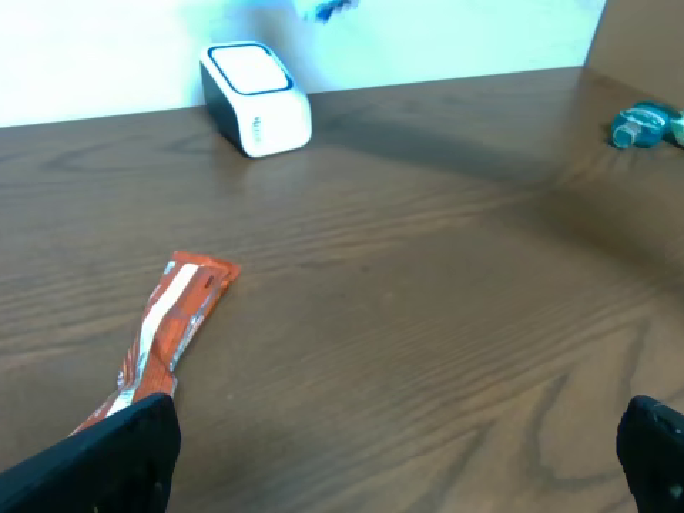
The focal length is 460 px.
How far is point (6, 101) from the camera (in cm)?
48.3
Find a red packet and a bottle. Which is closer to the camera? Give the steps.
Red packet: pixel (197, 278), depth ≈ 35.6 cm
Bottle: pixel (640, 127), depth ≈ 69.0 cm
Depths: 35.6 < 69.0
Closer: red packet
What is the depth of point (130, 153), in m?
0.488
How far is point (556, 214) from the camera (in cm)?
51.7
